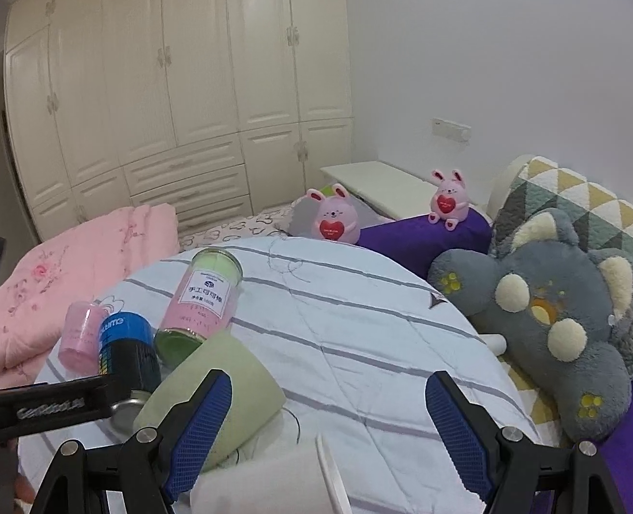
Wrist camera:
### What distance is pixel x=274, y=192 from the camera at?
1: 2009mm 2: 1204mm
1

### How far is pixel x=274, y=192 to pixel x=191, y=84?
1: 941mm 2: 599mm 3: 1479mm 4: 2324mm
1

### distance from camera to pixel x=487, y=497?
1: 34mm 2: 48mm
2

